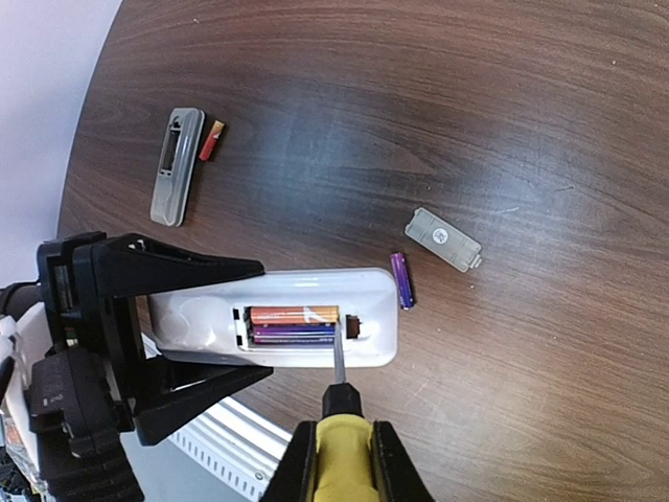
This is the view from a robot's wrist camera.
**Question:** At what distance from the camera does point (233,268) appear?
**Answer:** Approximately 0.160 meters.

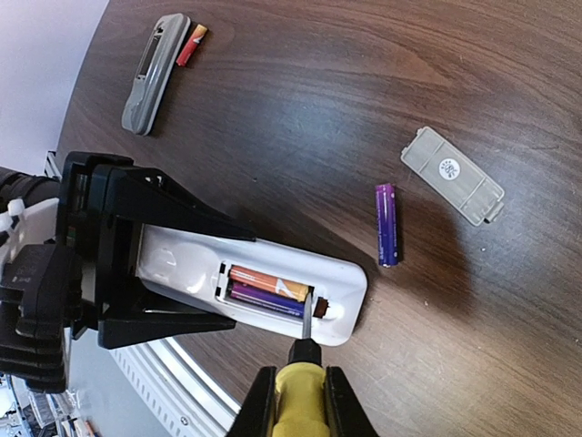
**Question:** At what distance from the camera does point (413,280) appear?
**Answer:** Approximately 0.157 meters.

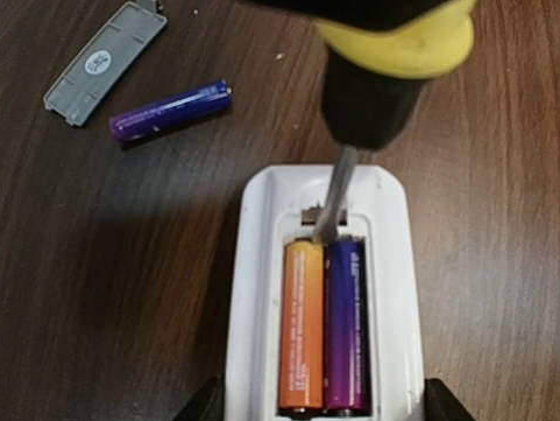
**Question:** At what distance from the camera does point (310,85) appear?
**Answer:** Approximately 0.141 meters.

